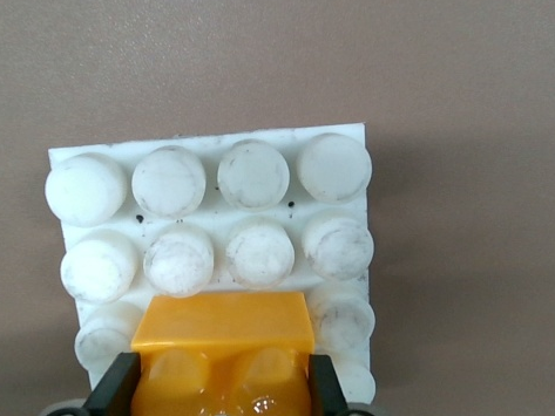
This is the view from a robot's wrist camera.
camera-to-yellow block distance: 0.15 metres.
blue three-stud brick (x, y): Not in the image.
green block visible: No.
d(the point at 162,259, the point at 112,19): 0.10 metres.
